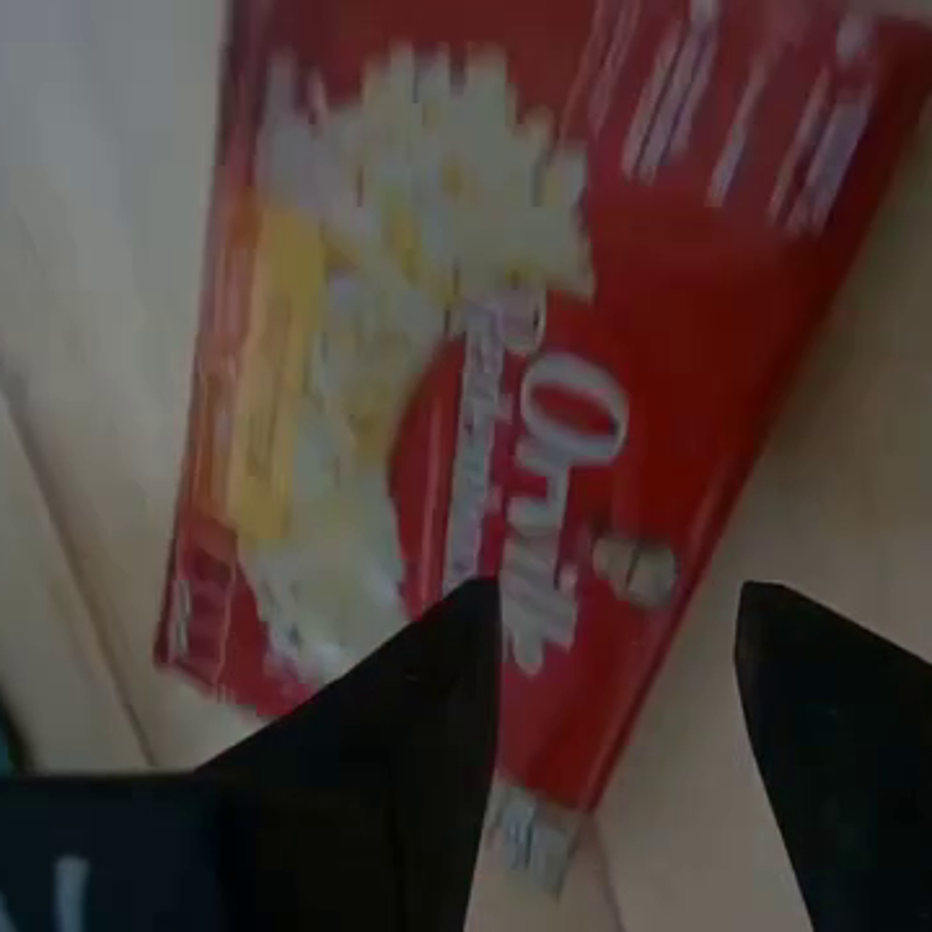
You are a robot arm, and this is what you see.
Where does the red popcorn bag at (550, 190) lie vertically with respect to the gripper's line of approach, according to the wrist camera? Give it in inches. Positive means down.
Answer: -2.1
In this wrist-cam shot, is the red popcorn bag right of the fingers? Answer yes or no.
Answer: no
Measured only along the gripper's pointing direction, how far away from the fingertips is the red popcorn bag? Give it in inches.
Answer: 0.3
